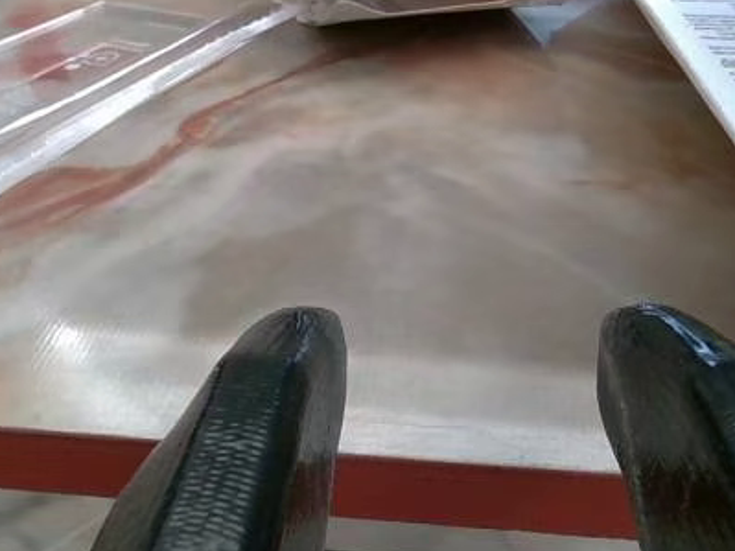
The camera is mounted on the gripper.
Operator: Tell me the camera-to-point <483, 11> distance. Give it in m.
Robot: About 0.281 m from the camera.
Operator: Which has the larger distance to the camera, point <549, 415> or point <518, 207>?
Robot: Point <518, 207> is the farther one.
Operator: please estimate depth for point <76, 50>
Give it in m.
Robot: I'd estimate 0.267 m.
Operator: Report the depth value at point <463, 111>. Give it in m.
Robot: The camera is 0.218 m from point <463, 111>.
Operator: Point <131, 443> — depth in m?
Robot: 0.129 m, roughly.
